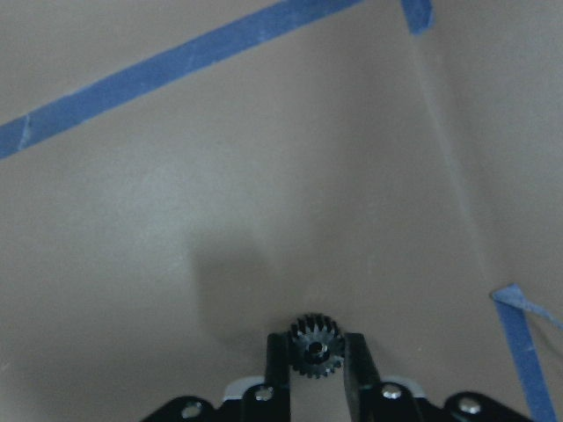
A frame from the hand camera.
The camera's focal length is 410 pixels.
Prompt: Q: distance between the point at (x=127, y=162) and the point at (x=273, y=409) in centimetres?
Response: Estimated: 9.6 cm.

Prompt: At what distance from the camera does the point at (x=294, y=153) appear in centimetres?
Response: The point at (x=294, y=153) sits about 14.8 cm away.

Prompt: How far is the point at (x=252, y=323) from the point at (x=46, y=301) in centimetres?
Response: Roughly 7.8 cm in a straight line.

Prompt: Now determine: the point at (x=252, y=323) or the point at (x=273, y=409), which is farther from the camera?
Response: The point at (x=252, y=323) is deeper.

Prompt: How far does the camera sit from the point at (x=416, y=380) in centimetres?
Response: Somewhere near 16.9 cm.

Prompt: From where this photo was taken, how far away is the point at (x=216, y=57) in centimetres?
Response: Roughly 14.0 cm.

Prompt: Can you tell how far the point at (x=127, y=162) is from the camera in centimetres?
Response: 14.5 cm, roughly.

